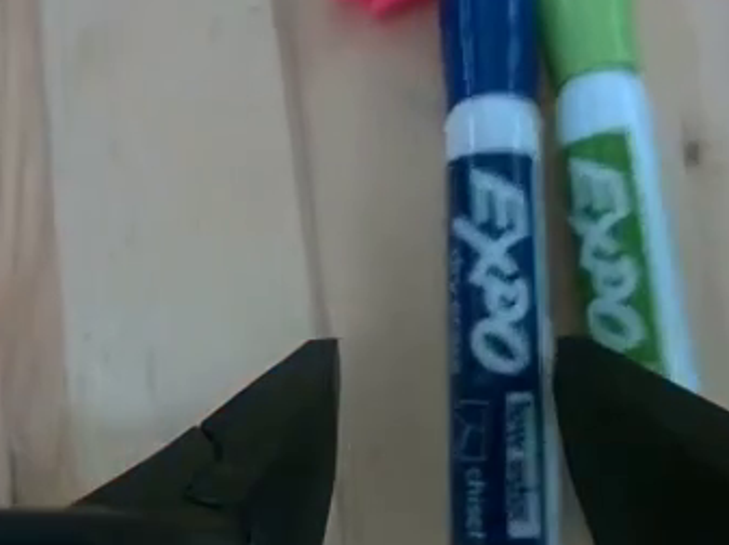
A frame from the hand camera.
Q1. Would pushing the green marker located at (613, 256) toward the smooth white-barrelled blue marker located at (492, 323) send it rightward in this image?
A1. no

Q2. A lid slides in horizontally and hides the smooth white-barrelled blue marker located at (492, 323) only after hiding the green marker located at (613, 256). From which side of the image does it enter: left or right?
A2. right

